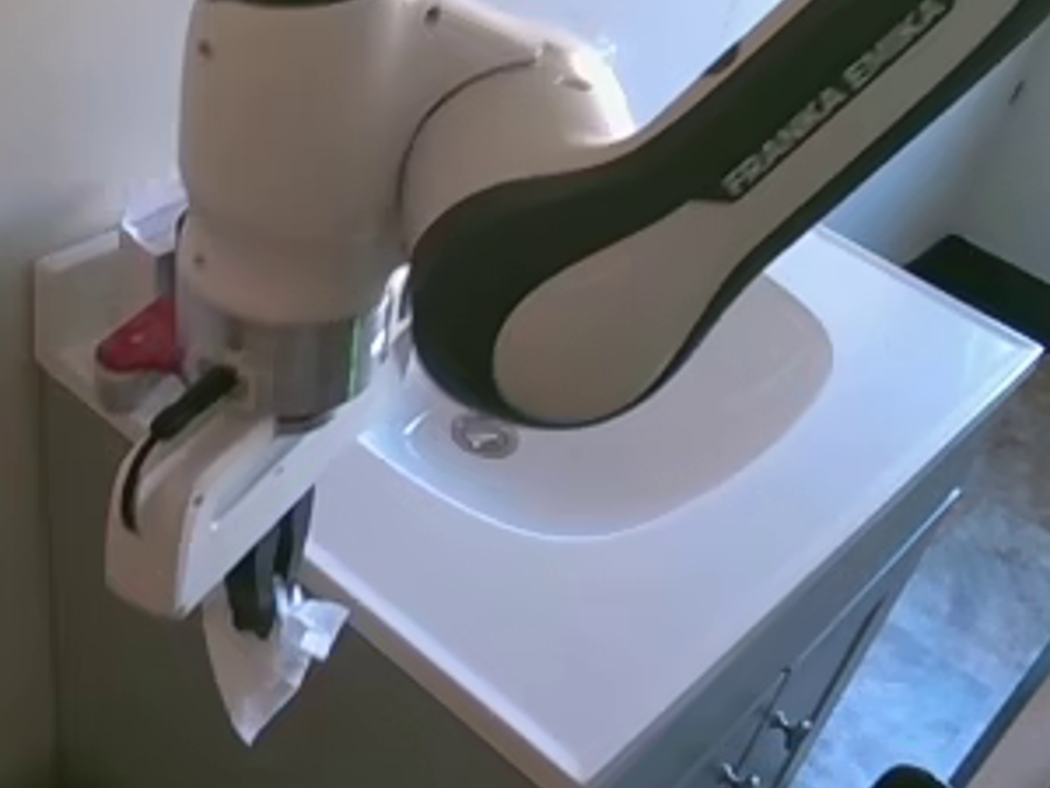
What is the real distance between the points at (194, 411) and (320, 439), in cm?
10.0
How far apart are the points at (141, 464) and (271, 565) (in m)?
0.151
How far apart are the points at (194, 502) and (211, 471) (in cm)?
1.4
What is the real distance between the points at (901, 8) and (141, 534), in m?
0.333
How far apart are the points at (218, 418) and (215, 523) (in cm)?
4.4
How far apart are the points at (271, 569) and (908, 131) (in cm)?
35.6
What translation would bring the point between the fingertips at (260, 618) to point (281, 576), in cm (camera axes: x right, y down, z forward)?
1.3, -2.4, -2.7
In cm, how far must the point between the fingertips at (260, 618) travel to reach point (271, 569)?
5.3
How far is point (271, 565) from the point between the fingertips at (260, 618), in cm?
5.6
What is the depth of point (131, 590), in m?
0.577
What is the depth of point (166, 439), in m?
0.535
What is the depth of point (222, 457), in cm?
55.6
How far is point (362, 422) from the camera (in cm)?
67.3
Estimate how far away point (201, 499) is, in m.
0.552
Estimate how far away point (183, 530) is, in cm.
55.2
